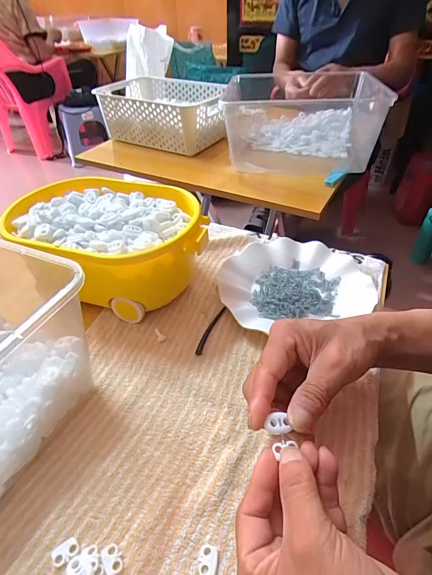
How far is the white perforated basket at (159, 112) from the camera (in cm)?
86.4
